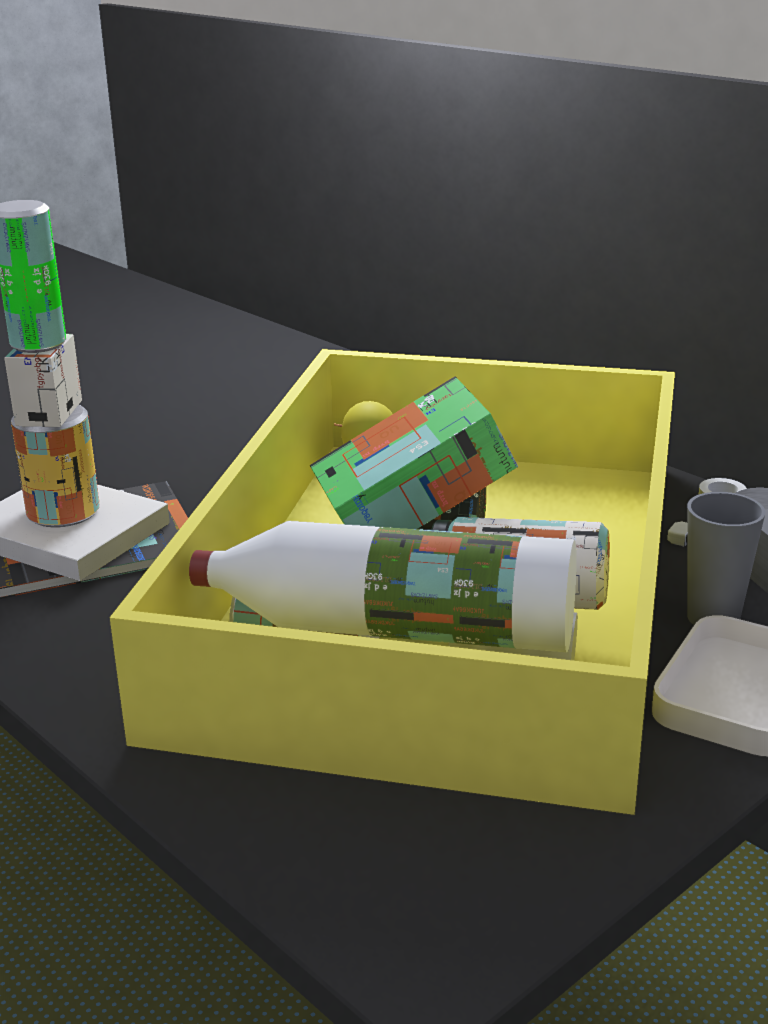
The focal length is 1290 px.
Prompt: I want to know how far the box at pixel (x=416, y=461) is from the camera. In meters, please.
Response: 1.16 m.

Prompt: The can at pixel (x=30, y=277) and pixel (x=385, y=398): which of them is farther from the lens?
Response: Pixel (x=385, y=398).

Prompt: So how far away from us is pixel (x=105, y=470) in this picture? In meters, please.
Response: 1.49 m.

Prompt: The can at pixel (x=30, y=277) from the box at pixel (x=416, y=461), distance? In meters, please.
Response: 0.39 m.

Prompt: Which of these two is further from the camera: pixel (x=314, y=541), pixel (x=85, y=54)?
Response: Pixel (x=85, y=54).

Prompt: how far is it pixel (x=105, y=470) to pixel (x=185, y=995)
In meters, please.
Response: 0.70 m.

Prompt: How far away from the viewer does pixel (x=185, y=995) sit? In meters, please.
Response: 1.66 m.

